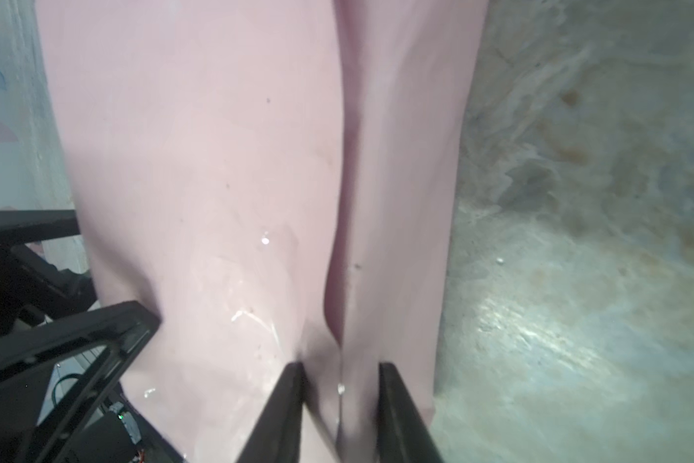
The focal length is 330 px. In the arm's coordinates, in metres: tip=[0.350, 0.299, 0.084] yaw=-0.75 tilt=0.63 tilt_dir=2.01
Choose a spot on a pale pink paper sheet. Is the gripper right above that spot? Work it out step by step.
Pale pink paper sheet: at (231, 117)
Where the gripper would land: (421, 278)
Gap right in the image ≈ -0.021 m
Gap up in the image ≈ 0.069 m
Image right, in the arm's axes = (cos(yaw), sin(yaw)) = (cos(-0.75), sin(-0.75)) = (0.732, -0.682)
Image up, in the arm's axes = (-sin(yaw), cos(yaw)) = (0.682, 0.732)
Move = gap right * image right + gap up * image up = -0.021 * (0.732, -0.682) + 0.069 * (0.682, 0.732) = (0.032, 0.065) m
New position = tip + move = (0.350, 0.299) + (0.032, 0.065) = (0.382, 0.364) m
Distance to move = sqrt(0.032^2 + 0.065^2) = 0.072 m
Lined up (within 0.02 m)? 0.072 >= 0.02, so no
